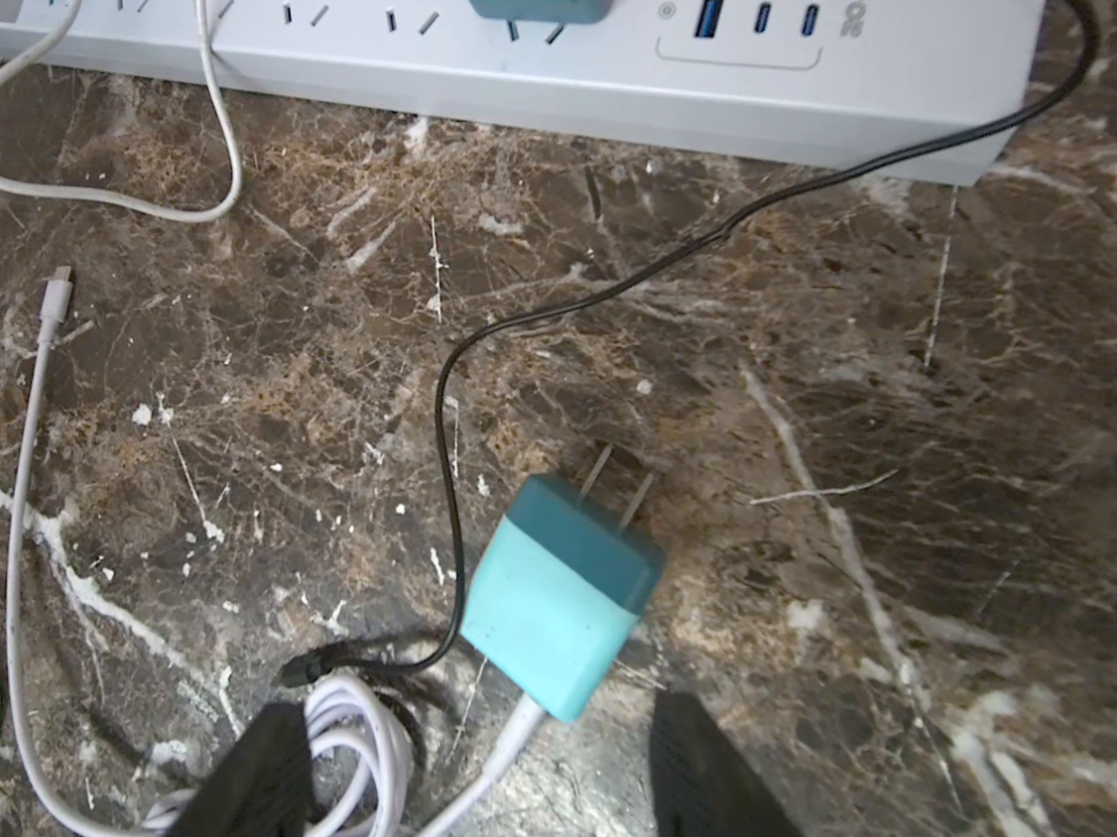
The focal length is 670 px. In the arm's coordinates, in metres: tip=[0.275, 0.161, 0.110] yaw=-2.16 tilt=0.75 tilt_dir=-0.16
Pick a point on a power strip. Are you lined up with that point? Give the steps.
Power strip: pixel (560, 71)
Going straight down, the gripper lands at: (591, 640)
Error right in the picture ≈ -0.003 m
Error up in the picture ≈ 0.139 m
Picture right, in the arm's axes = (cos(yaw), sin(yaw)) = (cos(-2.16), sin(-2.16)) = (-0.556, -0.831)
Picture up, in the arm's axes = (-sin(yaw), cos(yaw)) = (0.831, -0.556)
Move = error right * picture right + error up * picture up = -0.003 * (-0.556, -0.831) + 0.139 * (0.831, -0.556) = (0.117, -0.075) m
Goal = tip + move = (0.275, 0.161) + (0.117, -0.075) = (0.392, 0.086) m
Length of the move = sqrt(0.117^2 + (-0.075)^2) = 0.139 m
Lined up (within 0.02 m)? 0.139 >= 0.02, so no
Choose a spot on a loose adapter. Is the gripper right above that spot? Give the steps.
Loose adapter: pixel (570, 589)
Going straight down, the gripper lands at: (591, 640)
Error right in the picture ≈ -0.004 m
Error up in the picture ≈ 0.012 m
Picture right, in the arm's axes = (cos(yaw), sin(yaw)) = (cos(-2.16), sin(-2.16)) = (-0.556, -0.831)
Picture up, in the arm's axes = (-sin(yaw), cos(yaw)) = (0.831, -0.556)
Move = error right * picture right + error up * picture up = -0.004 * (-0.556, -0.831) + 0.012 * (0.831, -0.556) = (0.012, -0.003) m
Goal = tip + move = (0.275, 0.161) + (0.012, -0.003) = (0.287, 0.158) m
Length of the move = sqrt(0.012^2 + (-0.003)^2) = 0.012 m
Lined up (within 0.02 m)? 0.012 < 0.02, so yes
